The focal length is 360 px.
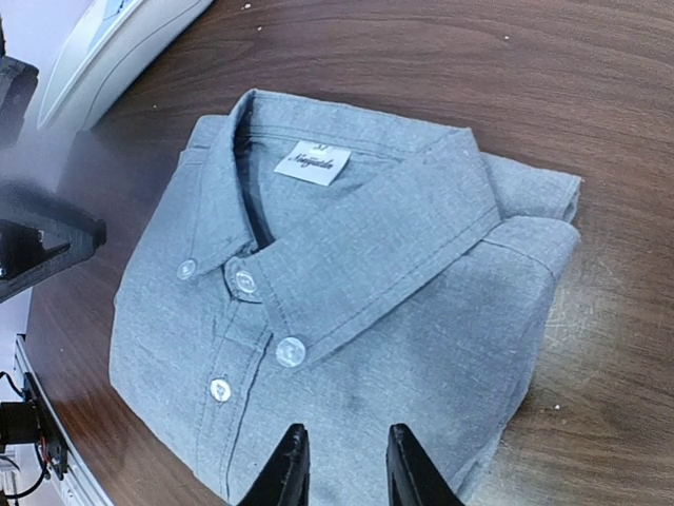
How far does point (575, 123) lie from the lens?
14.3cm

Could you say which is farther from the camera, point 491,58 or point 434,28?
point 434,28

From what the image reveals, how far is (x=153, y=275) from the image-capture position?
0.199 metres

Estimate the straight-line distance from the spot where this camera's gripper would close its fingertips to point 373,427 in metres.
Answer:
0.048

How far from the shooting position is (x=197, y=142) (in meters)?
0.237

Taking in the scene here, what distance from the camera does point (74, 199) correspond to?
391mm

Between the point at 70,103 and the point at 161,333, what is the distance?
0.357 meters

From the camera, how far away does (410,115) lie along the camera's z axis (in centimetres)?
18.6

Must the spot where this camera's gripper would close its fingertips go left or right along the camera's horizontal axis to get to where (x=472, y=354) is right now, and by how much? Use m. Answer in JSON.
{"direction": "right", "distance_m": 0.044}

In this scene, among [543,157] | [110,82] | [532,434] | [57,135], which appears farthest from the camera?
[57,135]

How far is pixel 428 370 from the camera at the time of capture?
0.127 meters

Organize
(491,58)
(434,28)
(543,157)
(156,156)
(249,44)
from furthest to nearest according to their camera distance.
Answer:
(156,156), (249,44), (434,28), (491,58), (543,157)

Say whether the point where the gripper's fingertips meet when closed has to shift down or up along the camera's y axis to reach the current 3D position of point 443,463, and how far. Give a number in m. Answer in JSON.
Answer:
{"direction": "down", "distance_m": 0.023}

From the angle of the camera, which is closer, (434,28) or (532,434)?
(532,434)

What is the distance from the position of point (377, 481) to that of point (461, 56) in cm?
22.2

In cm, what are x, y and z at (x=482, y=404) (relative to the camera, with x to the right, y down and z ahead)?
(4.9, 5.3, 10.9)

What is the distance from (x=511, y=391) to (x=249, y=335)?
0.116 meters

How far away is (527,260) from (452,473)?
8.4cm

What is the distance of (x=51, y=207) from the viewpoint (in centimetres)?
16.6

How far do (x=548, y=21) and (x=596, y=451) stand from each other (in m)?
0.228

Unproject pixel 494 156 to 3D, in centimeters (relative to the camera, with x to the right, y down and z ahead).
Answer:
(6.8, -4.2, 14.7)

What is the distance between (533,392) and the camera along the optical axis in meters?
0.132

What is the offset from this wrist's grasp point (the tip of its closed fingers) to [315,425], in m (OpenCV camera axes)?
(-0.013, 0.021, 0.050)

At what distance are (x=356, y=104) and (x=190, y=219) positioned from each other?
0.120m

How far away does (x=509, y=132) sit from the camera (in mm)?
159

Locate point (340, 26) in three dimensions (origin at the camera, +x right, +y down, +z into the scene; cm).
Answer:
(-0.1, -16.2, 22.5)

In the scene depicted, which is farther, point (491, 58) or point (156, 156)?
point (156, 156)
